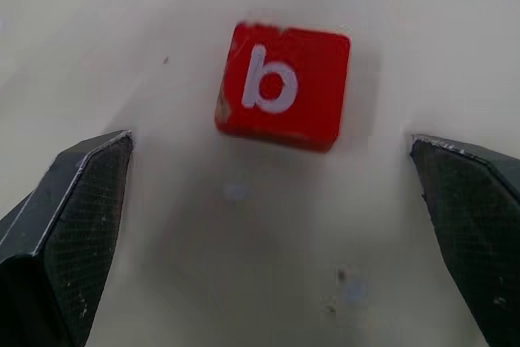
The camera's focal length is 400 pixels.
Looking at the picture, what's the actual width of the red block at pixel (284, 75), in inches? 1.2 in or so.
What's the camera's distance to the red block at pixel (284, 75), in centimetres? Close to 9.8 cm.
